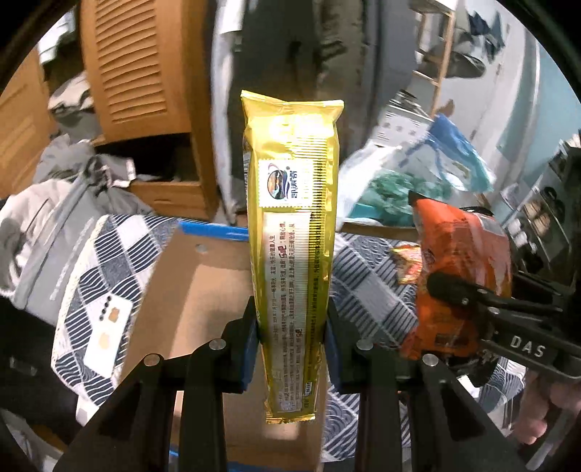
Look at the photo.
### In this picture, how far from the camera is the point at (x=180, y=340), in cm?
The depth is 29.9 centimeters.

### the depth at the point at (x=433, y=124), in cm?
Roughly 37.8 centimeters.

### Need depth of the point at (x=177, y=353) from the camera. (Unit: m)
Maybe 0.284 meters.

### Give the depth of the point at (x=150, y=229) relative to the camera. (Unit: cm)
It's roughly 40.9 centimeters from the lens.

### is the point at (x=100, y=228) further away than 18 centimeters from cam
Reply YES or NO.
YES.

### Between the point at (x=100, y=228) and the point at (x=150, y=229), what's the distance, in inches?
Roughly 6.2 inches in a straight line.

